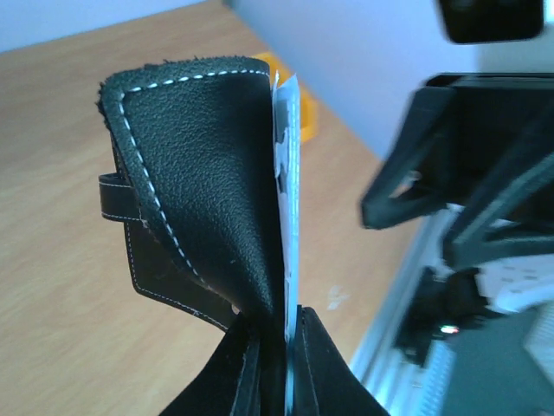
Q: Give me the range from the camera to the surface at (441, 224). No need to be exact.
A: 78 cm.
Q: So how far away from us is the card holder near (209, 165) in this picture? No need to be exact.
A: 7 cm.
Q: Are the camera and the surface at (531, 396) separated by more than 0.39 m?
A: Yep.
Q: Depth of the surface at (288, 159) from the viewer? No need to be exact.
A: 7 cm.
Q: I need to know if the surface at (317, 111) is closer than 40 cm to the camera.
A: Nope.
